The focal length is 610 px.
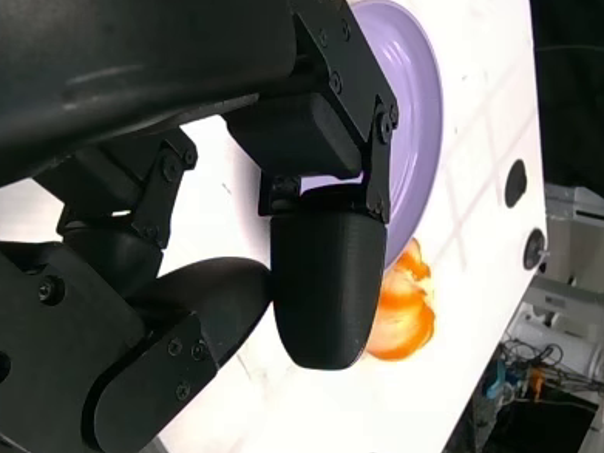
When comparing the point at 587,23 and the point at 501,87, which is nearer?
the point at 501,87

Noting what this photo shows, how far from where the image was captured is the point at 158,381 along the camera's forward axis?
106 mm

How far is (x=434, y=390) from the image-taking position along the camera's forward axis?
0.674 metres

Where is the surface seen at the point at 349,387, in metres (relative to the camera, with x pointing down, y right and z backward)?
(0.137, 0.041, -0.520)

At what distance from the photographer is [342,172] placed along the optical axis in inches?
5.33

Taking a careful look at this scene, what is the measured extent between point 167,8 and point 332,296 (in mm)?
78

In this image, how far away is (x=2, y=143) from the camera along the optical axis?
0.058 m

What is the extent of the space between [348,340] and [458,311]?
566 millimetres

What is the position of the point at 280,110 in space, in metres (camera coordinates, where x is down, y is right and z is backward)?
(-0.023, -0.004, -0.121)

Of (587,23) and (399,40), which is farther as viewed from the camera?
(587,23)

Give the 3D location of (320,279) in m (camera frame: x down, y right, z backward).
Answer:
(0.012, 0.004, -0.136)

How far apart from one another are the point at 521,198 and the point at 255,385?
471 millimetres

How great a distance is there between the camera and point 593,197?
1065 millimetres

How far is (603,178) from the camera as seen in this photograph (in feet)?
3.353

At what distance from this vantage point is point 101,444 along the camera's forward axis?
9.7 centimetres

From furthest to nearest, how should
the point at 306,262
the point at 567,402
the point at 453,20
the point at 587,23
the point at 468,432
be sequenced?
1. the point at 567,402
2. the point at 468,432
3. the point at 587,23
4. the point at 453,20
5. the point at 306,262

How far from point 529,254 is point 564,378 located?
1.992 m

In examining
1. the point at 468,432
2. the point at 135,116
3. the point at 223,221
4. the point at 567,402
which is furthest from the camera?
the point at 567,402

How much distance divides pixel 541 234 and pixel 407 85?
478mm

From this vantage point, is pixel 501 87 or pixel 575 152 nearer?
pixel 501 87

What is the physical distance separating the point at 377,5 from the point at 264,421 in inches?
11.58

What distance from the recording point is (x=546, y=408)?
2.584 metres

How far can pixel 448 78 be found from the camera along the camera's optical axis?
0.534 metres
